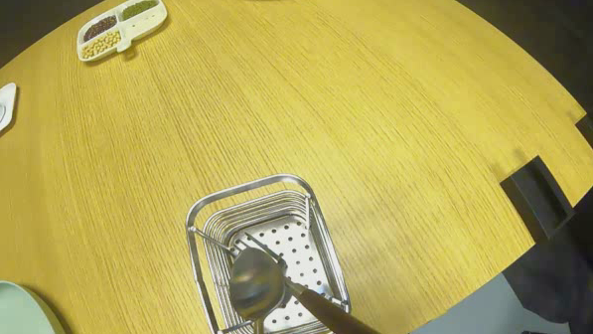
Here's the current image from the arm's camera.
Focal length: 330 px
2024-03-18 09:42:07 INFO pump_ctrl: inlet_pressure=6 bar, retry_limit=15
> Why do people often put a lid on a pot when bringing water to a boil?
A lid traps heat and steam, so the water boils faster.
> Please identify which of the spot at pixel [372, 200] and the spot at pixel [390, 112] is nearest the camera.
spot at pixel [372, 200]
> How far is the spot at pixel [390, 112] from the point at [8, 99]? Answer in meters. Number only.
0.635
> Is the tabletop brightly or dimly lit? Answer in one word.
Brightly
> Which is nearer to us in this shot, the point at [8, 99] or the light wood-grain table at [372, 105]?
light wood-grain table
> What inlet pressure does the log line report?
The log line reports an inlet pressure of 6 bar.
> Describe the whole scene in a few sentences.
A metal wire basket with a perforated bottom sits on a yellowish wooden table, with a metal spoon-like utensil over it. Near the upper left is a white divided tray holding what look like dried beans in separate sections. Part of a pale green round item shows at the lower left, and the area beyond the table is mostly dark.
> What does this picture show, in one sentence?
It shows a wooden table seen from above, with a metal basket, a spoon-like utensil and a white divided tray of small beans or grains.
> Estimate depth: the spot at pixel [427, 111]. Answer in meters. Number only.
0.309
